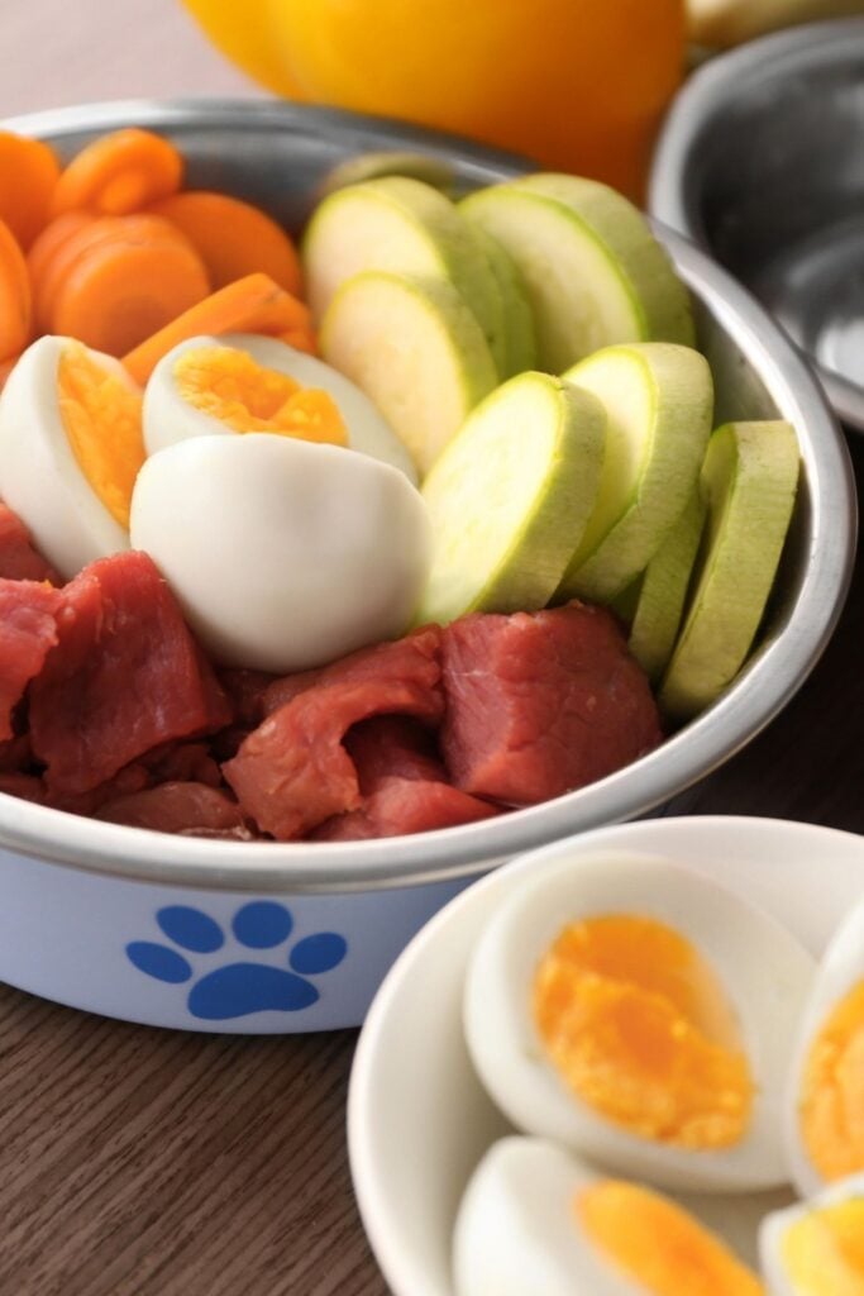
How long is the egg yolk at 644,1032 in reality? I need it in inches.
1.4 inches
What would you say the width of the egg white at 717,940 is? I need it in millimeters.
43 millimeters
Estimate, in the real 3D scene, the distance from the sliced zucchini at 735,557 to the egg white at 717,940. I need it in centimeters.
10.8 centimeters
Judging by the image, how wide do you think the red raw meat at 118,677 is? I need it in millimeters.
32 millimeters
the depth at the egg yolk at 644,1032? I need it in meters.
0.299 meters
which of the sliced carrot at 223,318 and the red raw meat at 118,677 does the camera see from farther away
the sliced carrot
